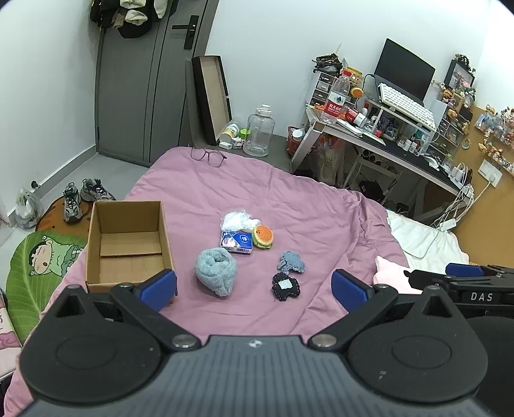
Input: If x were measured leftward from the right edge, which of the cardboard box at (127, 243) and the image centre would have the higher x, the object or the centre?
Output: the object
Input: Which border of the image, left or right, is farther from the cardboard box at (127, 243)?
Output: right
